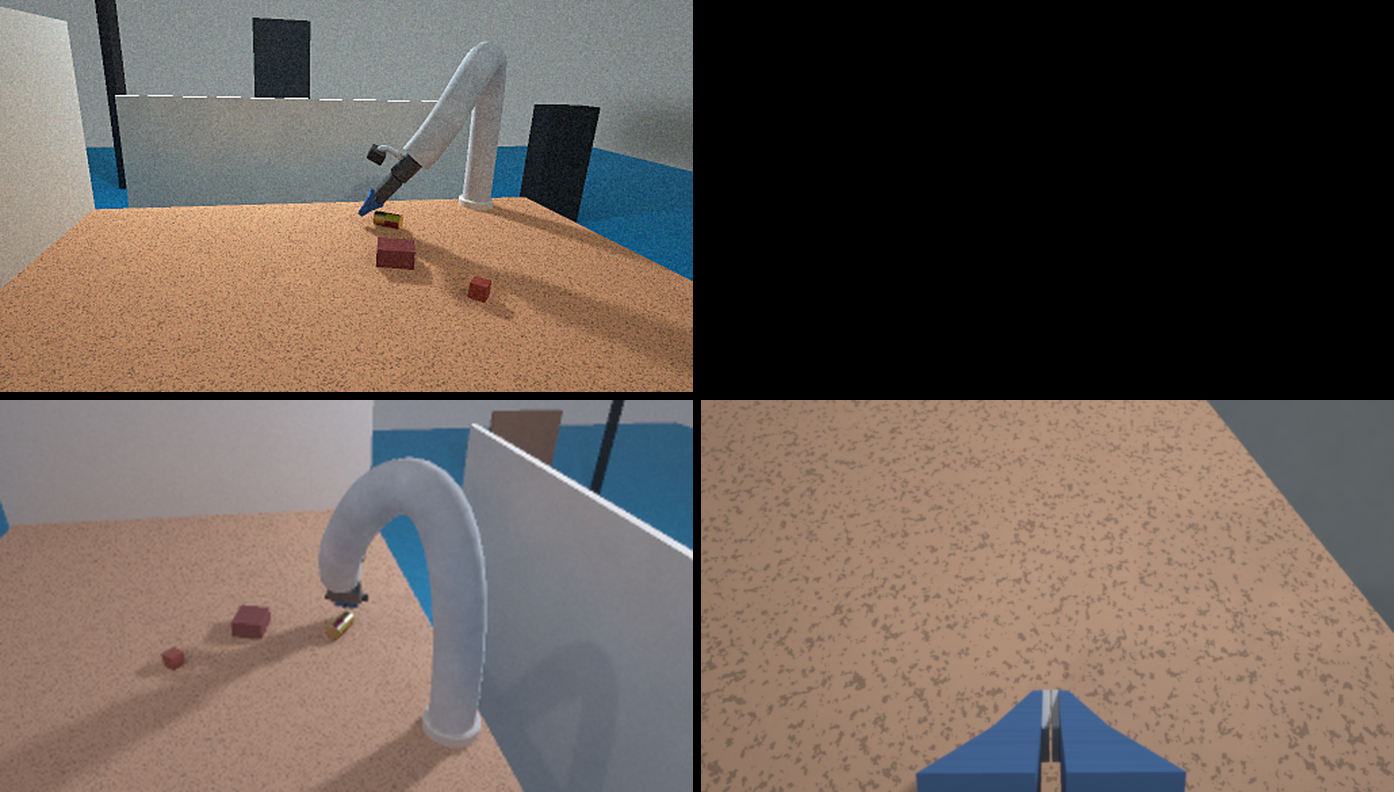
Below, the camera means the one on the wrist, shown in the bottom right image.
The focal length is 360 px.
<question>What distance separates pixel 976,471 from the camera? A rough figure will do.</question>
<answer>21 cm</answer>
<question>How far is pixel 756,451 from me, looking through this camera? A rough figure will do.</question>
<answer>21 cm</answer>
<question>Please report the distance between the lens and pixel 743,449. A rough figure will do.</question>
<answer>21 cm</answer>
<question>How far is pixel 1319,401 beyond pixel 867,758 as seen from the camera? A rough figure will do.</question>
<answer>35 cm</answer>
